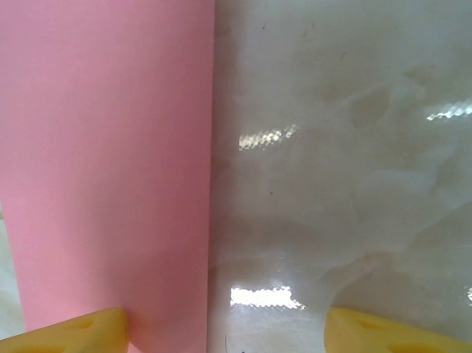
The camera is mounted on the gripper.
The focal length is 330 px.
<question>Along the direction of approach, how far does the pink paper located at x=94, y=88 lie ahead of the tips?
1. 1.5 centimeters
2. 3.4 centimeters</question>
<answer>2</answer>
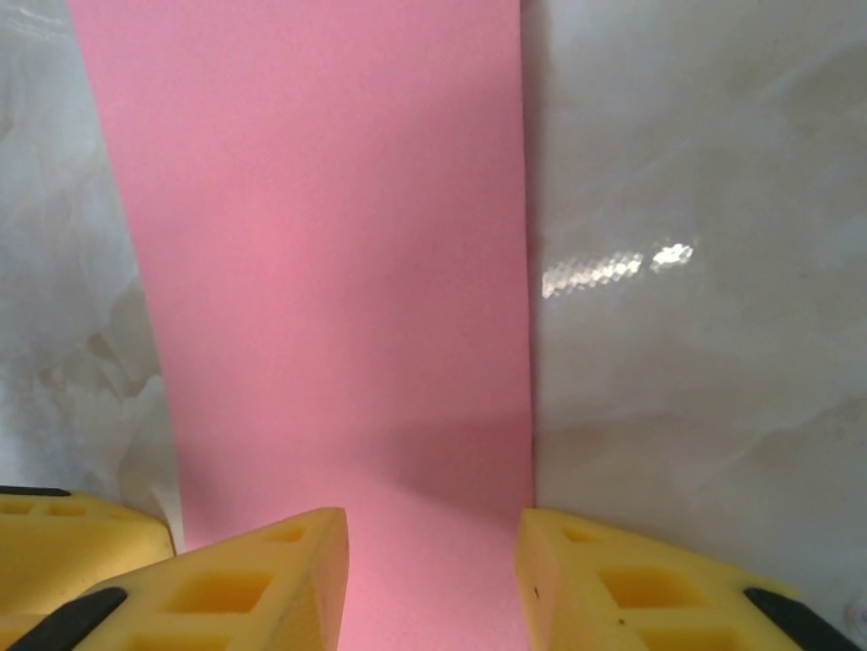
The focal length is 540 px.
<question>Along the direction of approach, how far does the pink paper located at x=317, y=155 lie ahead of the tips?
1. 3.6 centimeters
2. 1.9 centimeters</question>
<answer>1</answer>
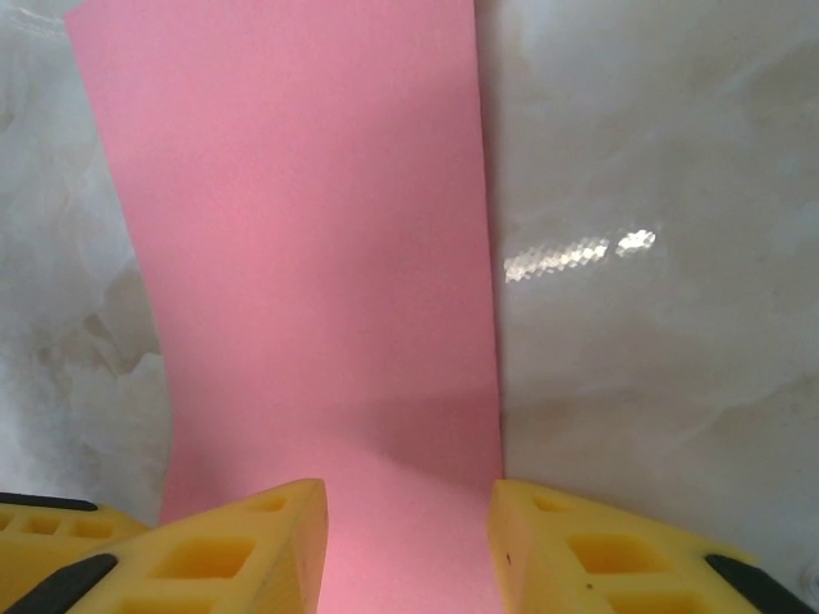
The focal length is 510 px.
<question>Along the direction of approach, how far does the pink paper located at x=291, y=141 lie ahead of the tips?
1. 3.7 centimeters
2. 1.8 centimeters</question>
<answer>1</answer>
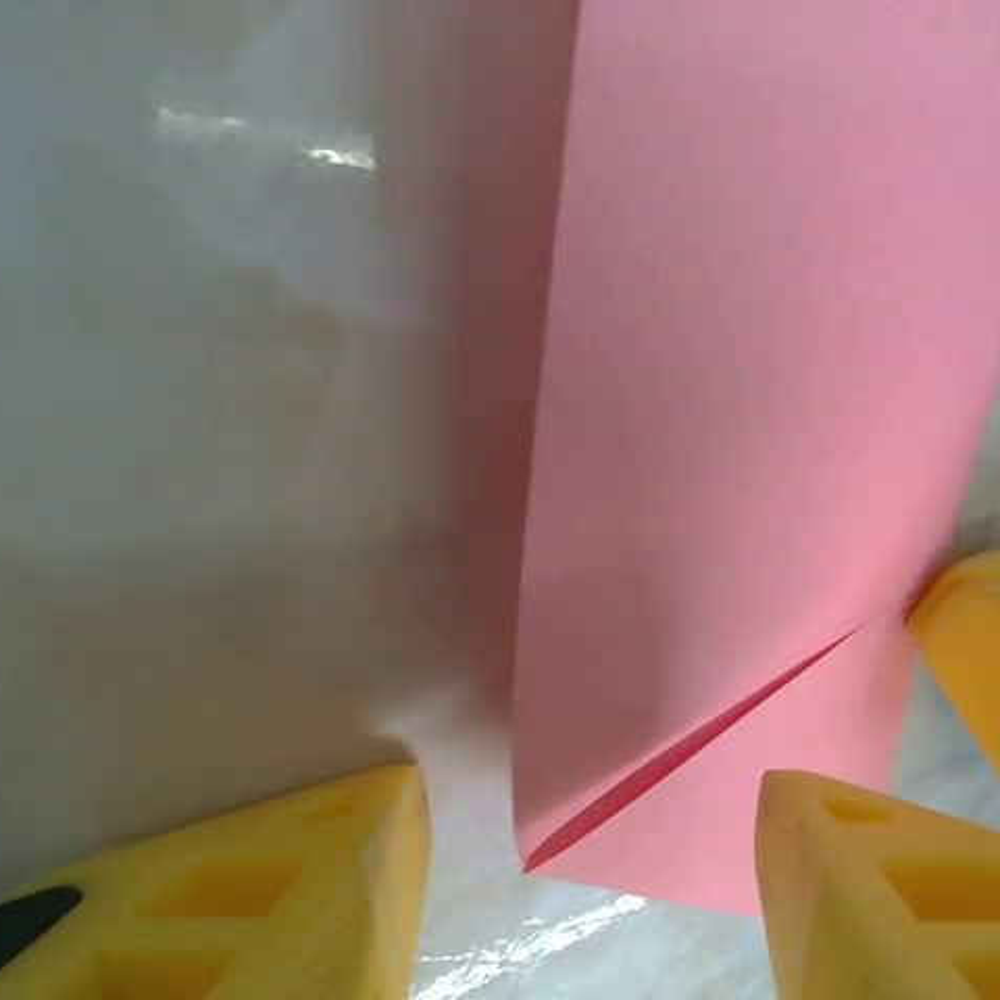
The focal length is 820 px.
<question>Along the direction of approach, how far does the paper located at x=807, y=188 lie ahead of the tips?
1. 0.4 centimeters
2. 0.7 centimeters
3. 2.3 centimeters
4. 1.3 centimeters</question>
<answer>3</answer>
